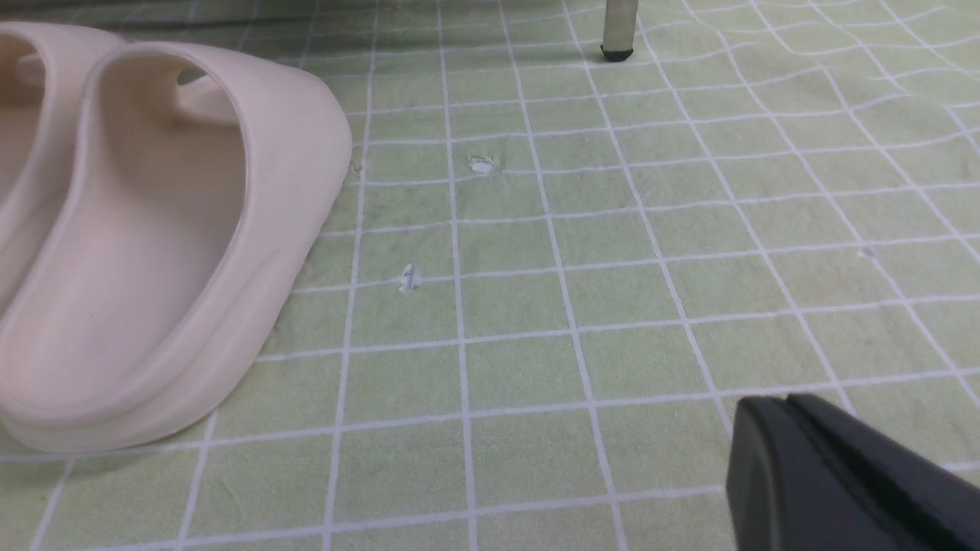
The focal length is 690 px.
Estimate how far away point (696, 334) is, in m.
0.294
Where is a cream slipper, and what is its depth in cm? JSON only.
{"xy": [212, 155], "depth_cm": 36.7}
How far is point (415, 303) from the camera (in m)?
0.315
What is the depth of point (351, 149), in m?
0.408
